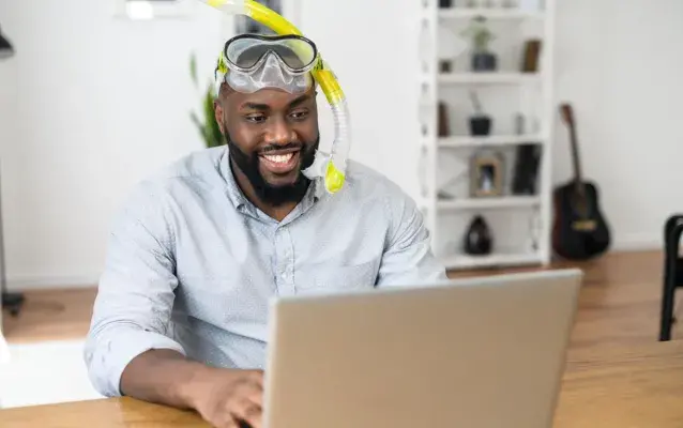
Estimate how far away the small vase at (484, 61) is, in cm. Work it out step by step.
Endpoints: (471, 61), (496, 61)
True size ≈ 14.6 cm
Size in pixels = 496 - 471 = 25 px
Focal length ≈ 940 px
Depth = focal length · true size / size in pixels = 940 · 14.6 / 25 = 549.0 cm
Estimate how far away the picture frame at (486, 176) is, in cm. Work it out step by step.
Endpoints: (486, 149), (486, 196)
True size ≈ 27.9 cm
Size in pixels = 196 - 149 = 47 px
Depth = focal length · true size / size in pixels = 940 · 27.9 / 47 = 558.0 cm
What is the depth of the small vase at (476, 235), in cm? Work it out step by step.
Endpoints: (478, 215), (478, 255)
True size ≈ 23.8 cm
Size in pixels = 255 - 215 = 40 px
Depth = focal length · true size / size in pixels = 940 · 23.8 / 40 = 559.3 cm
